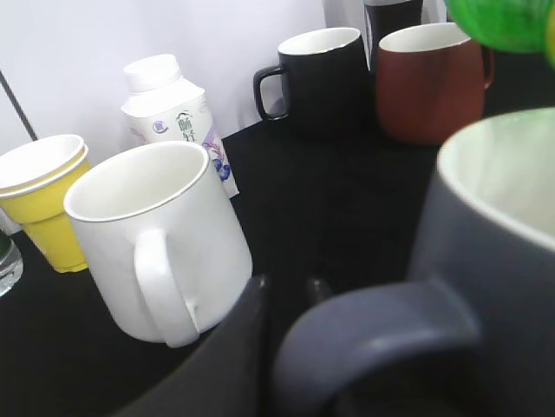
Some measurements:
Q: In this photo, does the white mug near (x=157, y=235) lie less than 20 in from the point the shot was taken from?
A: Yep.
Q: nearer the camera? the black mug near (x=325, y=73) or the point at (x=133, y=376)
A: Should be the point at (x=133, y=376).
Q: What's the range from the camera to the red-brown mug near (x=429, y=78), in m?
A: Roughly 0.335 m from the viewpoint.
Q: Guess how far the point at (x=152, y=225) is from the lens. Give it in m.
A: 0.204 m or so.
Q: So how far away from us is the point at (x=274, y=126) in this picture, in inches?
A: The camera is 18.4 in from the point at (x=274, y=126).
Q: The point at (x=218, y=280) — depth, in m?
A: Approximately 0.235 m.
